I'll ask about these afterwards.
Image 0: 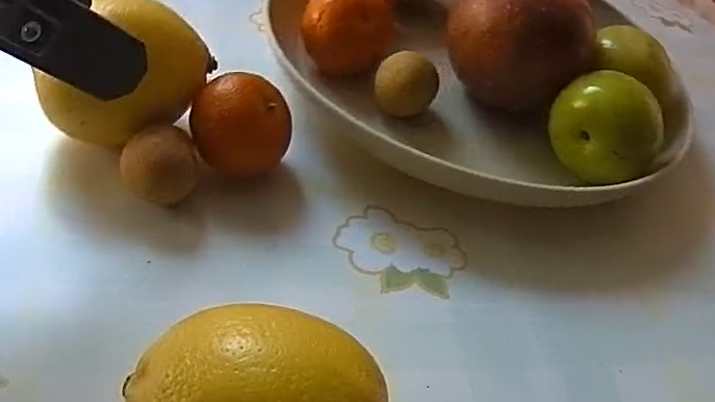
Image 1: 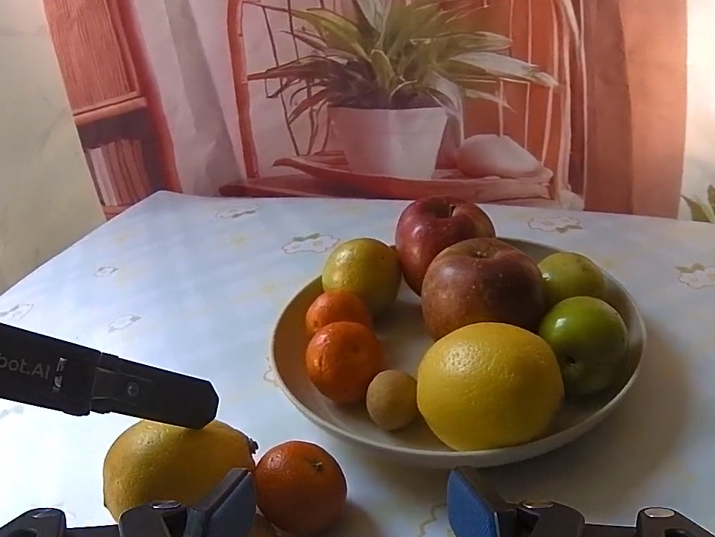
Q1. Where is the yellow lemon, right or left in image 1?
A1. right

